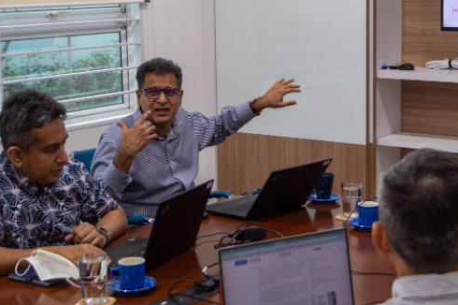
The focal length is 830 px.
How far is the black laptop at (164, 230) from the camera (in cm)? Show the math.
Edges: (107, 253), (210, 196)
Actual span ≈ 38.4 cm
Span in the image = √((210 − 107)² + (253 − 196)²) = 118 px
Distance = focal length × actual span ÷ span in the image = 830 × 38.4 ÷ 118 = 270.1 cm
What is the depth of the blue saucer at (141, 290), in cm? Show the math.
Edges: (108, 287), (157, 283)
Actual span ≈ 14.6 cm
Span in the image = √((157 − 108)² + (287 − 283)²) = 49 px
Distance = focal length × actual span ÷ span in the image = 830 × 14.6 ÷ 49 = 247.3 cm
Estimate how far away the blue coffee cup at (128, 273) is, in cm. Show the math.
Edges: (130, 256), (130, 290)
Actual span ≈ 10.1 cm
Span in the image = 290 − 256 = 34 px
Distance = focal length × actual span ÷ span in the image = 830 × 10.1 ÷ 34 = 246.6 cm
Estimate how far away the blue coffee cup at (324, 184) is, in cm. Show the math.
Edges: (330, 172), (320, 200)
Actual span ≈ 12.5 cm
Span in the image = √((330 − 320)² + (200 − 172)²) = 30 px
Distance = focal length × actual span ÷ span in the image = 830 × 12.5 ÷ 30 = 345.8 cm
